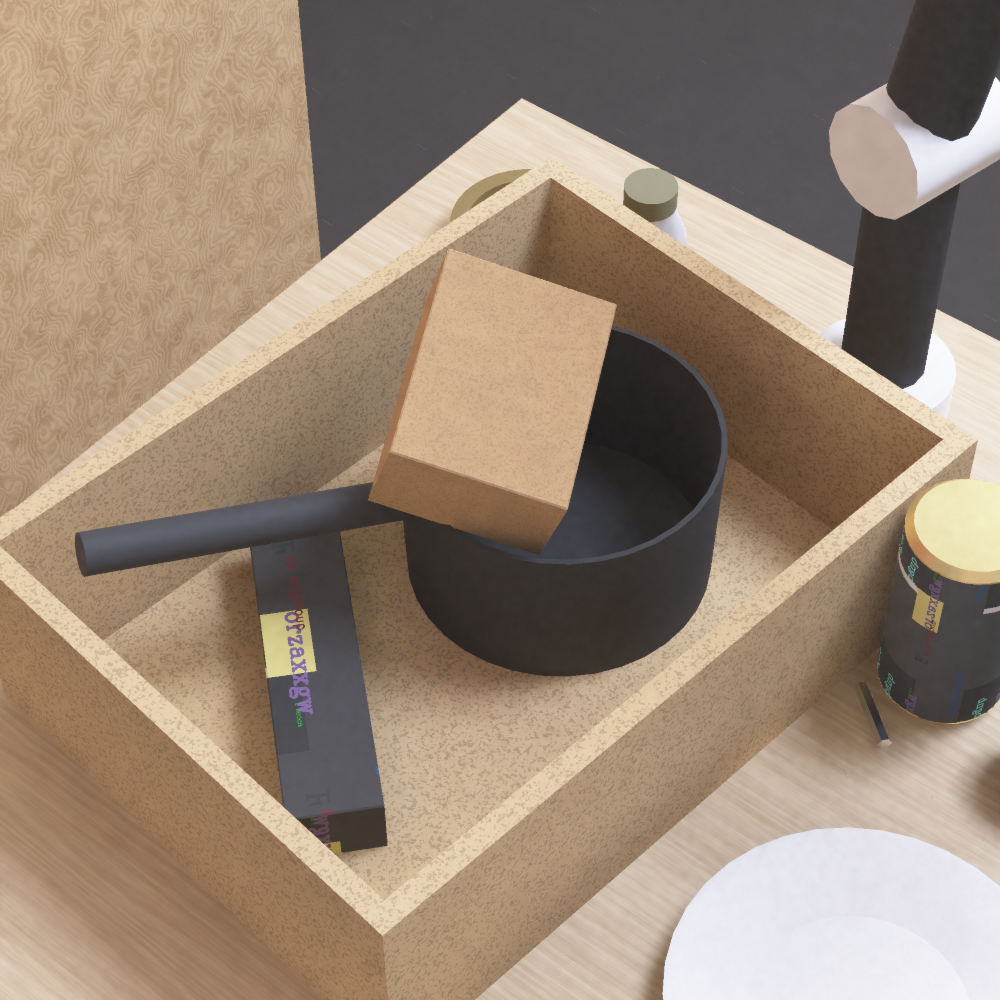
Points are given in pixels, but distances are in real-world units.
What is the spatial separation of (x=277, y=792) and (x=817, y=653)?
27.8 centimetres

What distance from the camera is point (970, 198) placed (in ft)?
8.30

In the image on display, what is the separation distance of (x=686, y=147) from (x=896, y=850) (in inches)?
62.59

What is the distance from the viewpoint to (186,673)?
1.20 meters

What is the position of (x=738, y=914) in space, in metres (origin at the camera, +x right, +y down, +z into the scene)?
(0.113, 0.196, 1.088)

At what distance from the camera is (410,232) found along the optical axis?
4.658ft

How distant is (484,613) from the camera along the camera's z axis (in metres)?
1.17

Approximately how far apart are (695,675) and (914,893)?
16.1 cm

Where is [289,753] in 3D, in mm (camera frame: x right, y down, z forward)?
(-102, 123, 1118)

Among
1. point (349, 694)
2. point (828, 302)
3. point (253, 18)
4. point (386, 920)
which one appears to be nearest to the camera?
point (386, 920)

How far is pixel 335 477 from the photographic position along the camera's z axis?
4.212ft

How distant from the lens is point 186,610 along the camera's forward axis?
1.22 metres

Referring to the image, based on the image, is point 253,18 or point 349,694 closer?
point 349,694

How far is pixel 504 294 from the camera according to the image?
1138 mm

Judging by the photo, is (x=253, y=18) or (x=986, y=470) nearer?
(x=986, y=470)

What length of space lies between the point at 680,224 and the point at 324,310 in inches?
8.48

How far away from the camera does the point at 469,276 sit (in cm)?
113.8
